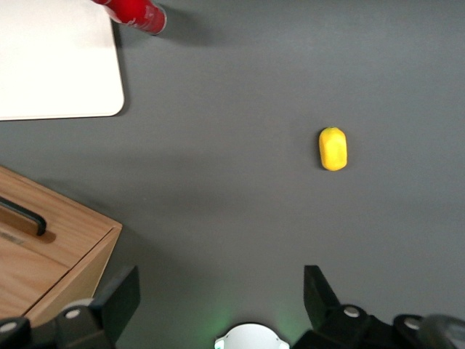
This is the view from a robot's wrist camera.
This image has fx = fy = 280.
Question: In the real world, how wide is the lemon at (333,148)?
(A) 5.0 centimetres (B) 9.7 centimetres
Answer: A

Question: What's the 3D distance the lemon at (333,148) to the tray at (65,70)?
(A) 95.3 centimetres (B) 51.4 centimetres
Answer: B

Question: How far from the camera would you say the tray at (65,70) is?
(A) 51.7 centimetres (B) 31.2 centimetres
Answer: A

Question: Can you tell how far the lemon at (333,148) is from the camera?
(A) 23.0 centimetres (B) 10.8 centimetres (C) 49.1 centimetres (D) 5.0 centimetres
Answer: C

